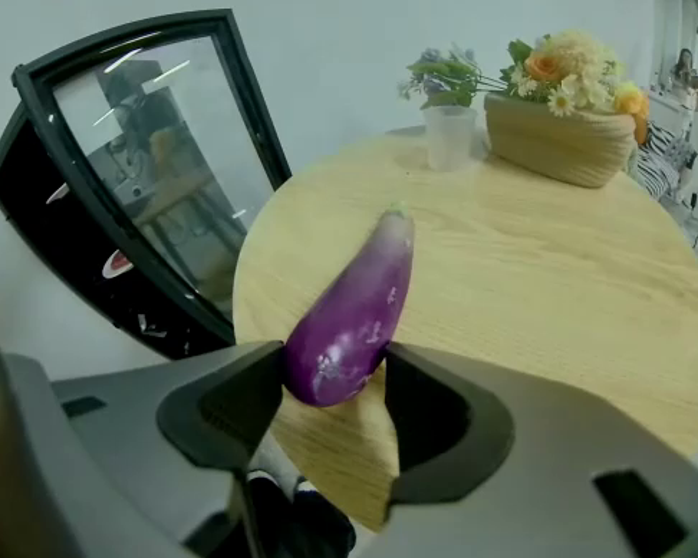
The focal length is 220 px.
Query: What is the depth value of the purple eggplant at (355, 307)?
Result: About 10.2 centimeters.
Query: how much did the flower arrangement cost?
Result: can't tell from the photo
Query: Of pixel (481, 218) and pixel (448, 362), which sits deeper in the scene?
Result: Pixel (481, 218), by depth.
Query: pixel (145, 141) further from lens than pixel (489, 372)
Reply YES or NO.
Result: YES
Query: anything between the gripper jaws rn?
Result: yes, a purple eggplant
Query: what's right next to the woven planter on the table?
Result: A translucent plastic cup with a small plant sprig is next to it.
